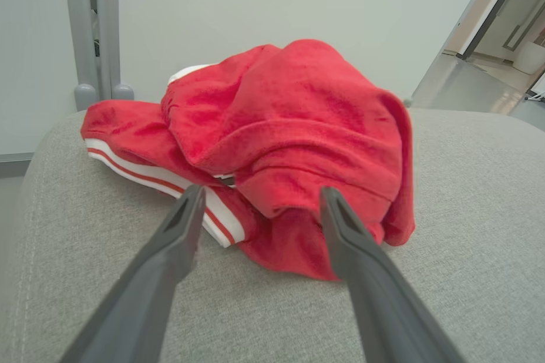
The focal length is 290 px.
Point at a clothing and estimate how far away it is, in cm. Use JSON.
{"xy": [287, 118], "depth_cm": 12.3}
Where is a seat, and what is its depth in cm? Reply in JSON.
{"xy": [463, 254], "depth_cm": 23.8}
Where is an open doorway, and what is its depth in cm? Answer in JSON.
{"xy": [515, 36], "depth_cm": 318.7}
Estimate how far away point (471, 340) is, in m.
0.18
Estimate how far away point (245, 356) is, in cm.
15.2
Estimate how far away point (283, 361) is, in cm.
15.3
